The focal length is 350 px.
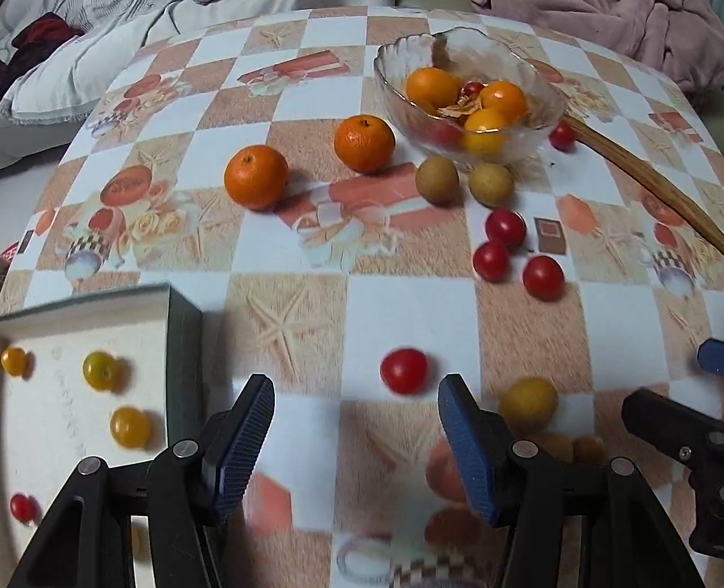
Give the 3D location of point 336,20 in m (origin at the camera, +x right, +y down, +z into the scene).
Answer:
(-0.026, -0.297, 0.291)

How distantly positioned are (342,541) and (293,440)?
0.174ft

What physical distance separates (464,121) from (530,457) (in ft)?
0.650

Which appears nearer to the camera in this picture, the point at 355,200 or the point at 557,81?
the point at 355,200

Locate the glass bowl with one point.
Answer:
(392, 76)

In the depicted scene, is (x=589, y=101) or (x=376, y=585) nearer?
(x=376, y=585)

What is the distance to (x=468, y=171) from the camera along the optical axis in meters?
0.200

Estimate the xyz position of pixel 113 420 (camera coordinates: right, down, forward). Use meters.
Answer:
(-0.120, 0.061, 0.128)

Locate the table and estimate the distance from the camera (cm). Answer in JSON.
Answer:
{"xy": [409, 312], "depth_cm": 17.0}

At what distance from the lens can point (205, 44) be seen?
296 millimetres

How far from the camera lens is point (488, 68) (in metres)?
0.220

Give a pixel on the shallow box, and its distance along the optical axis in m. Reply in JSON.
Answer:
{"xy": [71, 413], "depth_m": 0.144}

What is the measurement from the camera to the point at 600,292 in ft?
0.558

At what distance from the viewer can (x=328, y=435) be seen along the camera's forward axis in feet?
0.485

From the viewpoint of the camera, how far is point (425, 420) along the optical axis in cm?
14.9

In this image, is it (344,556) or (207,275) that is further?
(207,275)

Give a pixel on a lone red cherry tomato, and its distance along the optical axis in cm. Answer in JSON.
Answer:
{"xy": [403, 369], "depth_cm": 14.2}

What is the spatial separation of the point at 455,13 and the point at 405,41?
188mm

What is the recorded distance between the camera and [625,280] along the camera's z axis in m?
0.172

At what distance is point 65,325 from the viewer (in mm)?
159

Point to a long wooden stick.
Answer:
(695, 212)

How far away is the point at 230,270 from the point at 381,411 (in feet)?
0.361
